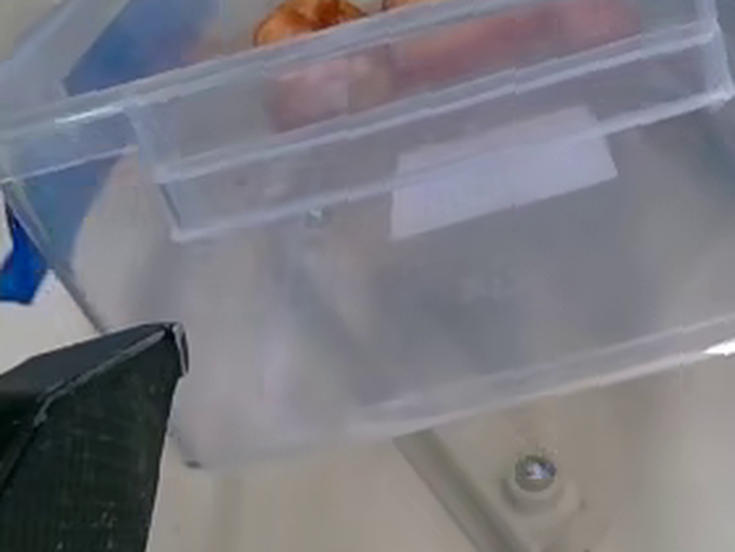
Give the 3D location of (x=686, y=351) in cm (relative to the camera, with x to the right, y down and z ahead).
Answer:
(5.7, 1.3, 17.9)

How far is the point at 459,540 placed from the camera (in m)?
0.246

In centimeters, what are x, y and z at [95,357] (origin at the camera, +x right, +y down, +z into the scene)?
(-2.3, 0.7, 9.1)

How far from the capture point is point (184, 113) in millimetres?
148

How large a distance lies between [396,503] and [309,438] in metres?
0.076

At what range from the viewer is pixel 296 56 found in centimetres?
14.4

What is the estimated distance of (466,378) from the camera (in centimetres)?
18.2

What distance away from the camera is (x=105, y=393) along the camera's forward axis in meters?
0.087

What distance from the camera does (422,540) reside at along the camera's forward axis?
24.8cm

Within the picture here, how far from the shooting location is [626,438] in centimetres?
25.2

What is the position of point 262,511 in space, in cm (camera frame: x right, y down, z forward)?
(-2.5, 5.8, 26.3)

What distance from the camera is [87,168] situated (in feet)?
0.517

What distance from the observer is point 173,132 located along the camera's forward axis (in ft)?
0.493

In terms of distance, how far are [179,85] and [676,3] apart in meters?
0.069
